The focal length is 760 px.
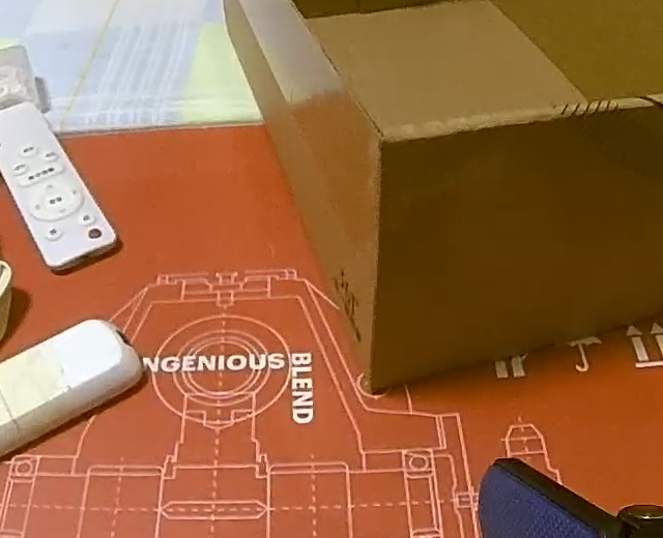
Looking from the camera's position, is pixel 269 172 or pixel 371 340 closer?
pixel 371 340

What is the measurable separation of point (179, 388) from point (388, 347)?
0.305ft

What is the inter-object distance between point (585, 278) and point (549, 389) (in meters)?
0.052

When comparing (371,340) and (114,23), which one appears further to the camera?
(114,23)

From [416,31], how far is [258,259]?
0.253 metres

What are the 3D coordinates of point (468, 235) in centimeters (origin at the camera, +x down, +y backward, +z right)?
(-1.2, -27.6, 4.9)

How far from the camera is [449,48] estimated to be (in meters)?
0.532

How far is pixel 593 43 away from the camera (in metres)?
0.461

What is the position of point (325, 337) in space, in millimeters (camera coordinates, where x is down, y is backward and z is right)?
(31, -351, -2)

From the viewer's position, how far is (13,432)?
297 mm

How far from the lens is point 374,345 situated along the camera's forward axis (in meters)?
0.307

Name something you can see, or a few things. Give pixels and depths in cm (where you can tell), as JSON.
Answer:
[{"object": "worktop", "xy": [594, 496]}, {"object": "white oblong remote", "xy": [19, 392], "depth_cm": 30.5}, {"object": "open brown cardboard box", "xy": [573, 227], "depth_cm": 28.8}, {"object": "longer white buttoned remote", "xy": [50, 185], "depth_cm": 41.0}]

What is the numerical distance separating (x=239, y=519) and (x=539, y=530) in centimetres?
19.3

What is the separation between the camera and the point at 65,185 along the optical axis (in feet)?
1.340

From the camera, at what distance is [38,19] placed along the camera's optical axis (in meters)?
0.581

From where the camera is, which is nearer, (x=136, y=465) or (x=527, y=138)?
(x=527, y=138)

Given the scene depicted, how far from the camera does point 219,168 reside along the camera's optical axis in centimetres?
44.0

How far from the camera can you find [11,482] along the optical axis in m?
0.292
